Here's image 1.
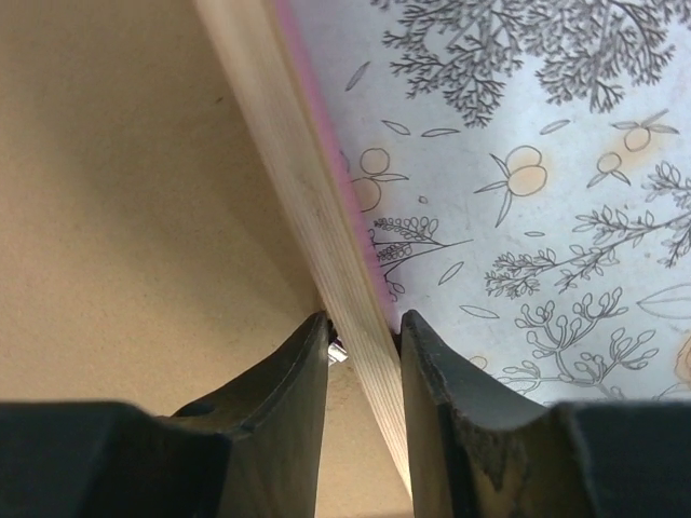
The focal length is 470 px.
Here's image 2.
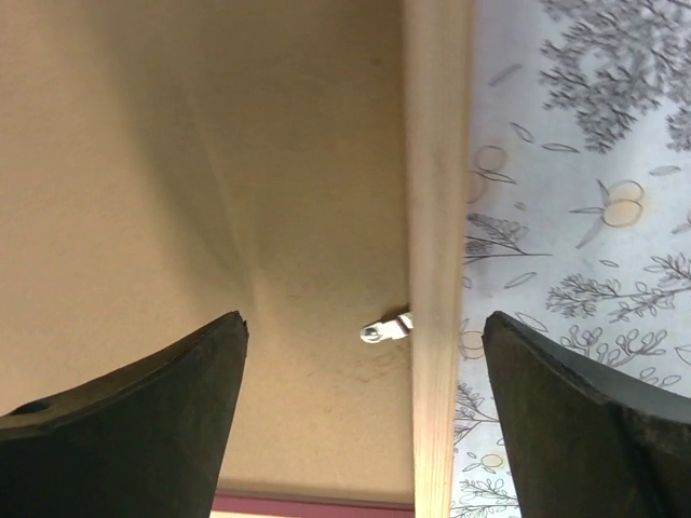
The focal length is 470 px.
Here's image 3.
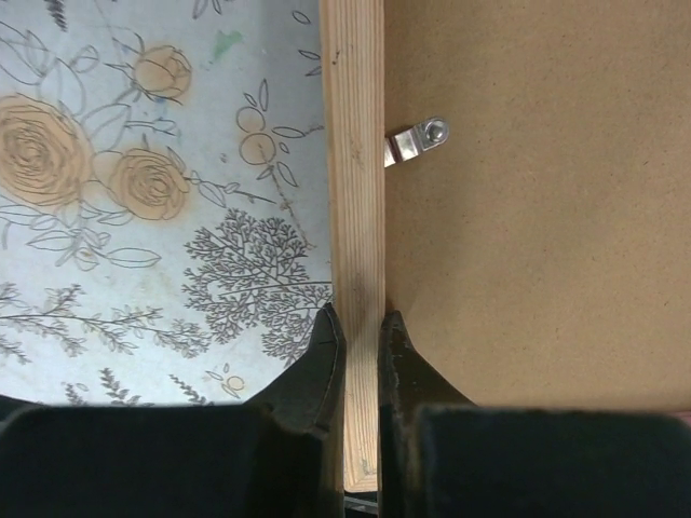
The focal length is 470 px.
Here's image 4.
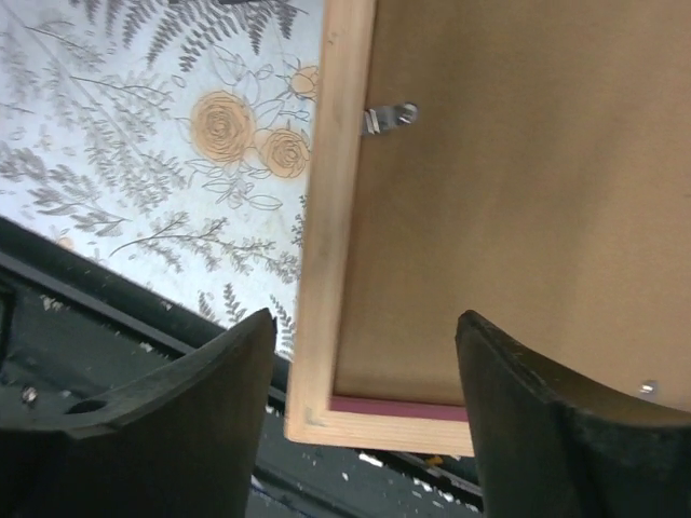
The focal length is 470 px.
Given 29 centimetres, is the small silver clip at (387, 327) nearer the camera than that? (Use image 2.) Yes.
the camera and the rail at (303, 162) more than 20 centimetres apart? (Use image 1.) No.
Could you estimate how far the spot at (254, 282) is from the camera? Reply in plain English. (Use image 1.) Looks like 14.7 centimetres.
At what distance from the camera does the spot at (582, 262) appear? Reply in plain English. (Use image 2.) Looks like 14.8 centimetres.
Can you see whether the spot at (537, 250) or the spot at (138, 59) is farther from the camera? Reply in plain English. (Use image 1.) The spot at (537, 250), by depth.
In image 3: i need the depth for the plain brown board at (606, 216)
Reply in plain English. Roughly 16.8 centimetres.
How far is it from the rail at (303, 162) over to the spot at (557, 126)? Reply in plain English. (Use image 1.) Roughly 6.9 centimetres.
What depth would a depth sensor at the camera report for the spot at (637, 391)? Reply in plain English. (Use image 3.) 19.5 centimetres, roughly.
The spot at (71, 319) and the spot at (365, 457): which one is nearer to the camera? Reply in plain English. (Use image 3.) The spot at (365, 457).
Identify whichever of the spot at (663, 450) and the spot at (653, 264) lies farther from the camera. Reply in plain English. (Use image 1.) The spot at (653, 264), it's more distant.
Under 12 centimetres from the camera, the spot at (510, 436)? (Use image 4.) Yes.
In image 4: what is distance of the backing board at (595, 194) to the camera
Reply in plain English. 21.5 centimetres or so.
